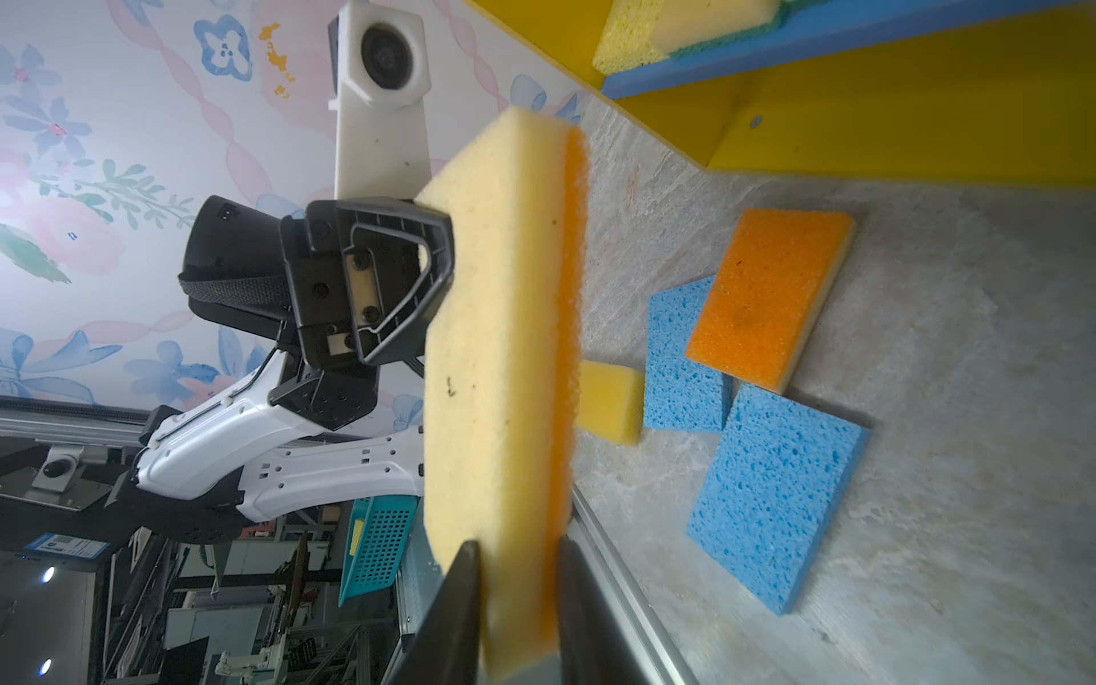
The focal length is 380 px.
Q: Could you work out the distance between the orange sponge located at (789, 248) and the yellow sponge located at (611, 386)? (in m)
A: 0.185m
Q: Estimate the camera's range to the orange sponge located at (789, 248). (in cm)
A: 26.3cm
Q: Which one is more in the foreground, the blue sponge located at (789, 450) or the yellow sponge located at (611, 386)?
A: The blue sponge
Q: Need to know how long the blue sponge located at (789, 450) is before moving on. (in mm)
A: 117mm
